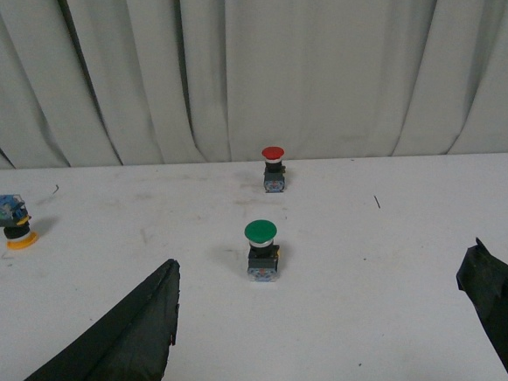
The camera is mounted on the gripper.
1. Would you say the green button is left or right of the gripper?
left
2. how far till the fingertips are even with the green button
around 256 millimetres
